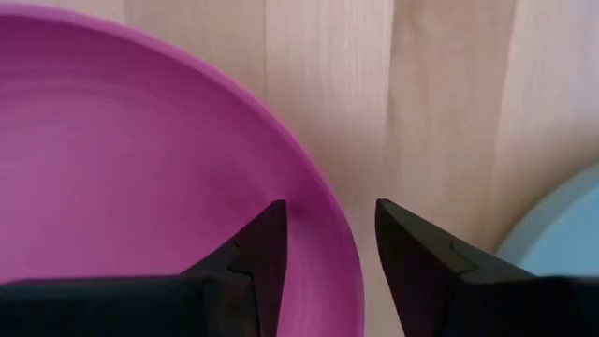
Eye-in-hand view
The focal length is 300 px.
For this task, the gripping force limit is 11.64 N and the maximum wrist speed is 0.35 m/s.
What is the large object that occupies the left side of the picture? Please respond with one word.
Plate
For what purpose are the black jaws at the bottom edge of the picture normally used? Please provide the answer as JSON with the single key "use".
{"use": "gripping and holding objects"}
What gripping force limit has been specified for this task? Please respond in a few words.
11.64 N
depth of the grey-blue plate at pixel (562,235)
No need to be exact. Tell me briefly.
About 124 mm.
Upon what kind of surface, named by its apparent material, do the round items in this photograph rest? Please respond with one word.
Wood
